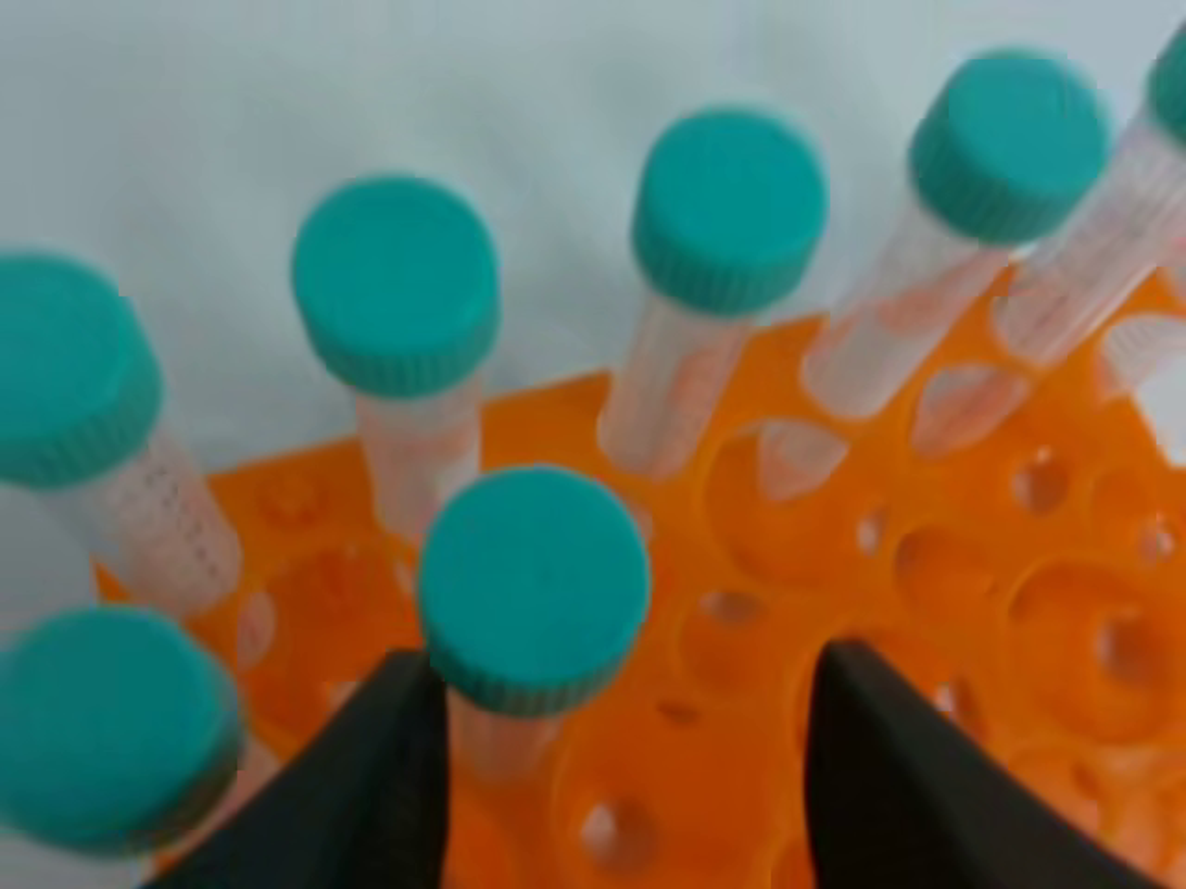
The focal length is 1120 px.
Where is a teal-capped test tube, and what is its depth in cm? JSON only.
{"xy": [530, 582], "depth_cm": 8.9}
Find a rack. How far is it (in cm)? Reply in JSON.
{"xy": [927, 558], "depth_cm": 18.3}
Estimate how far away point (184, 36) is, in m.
0.271
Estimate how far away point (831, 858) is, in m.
0.101
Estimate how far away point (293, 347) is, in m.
0.239
